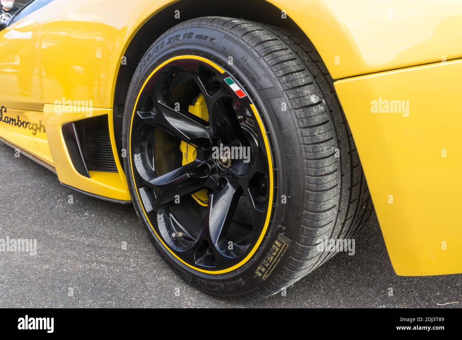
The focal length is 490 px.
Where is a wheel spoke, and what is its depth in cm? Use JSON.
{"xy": [178, 125], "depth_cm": 124.5}
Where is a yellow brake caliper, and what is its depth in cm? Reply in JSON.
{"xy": [192, 150], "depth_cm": 135.9}
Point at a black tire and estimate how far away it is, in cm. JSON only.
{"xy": [291, 146], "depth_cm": 100.4}
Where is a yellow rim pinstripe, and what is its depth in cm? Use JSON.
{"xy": [269, 164], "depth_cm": 103.7}
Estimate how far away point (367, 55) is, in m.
0.903
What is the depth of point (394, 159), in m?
0.920
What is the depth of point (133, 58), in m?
1.348
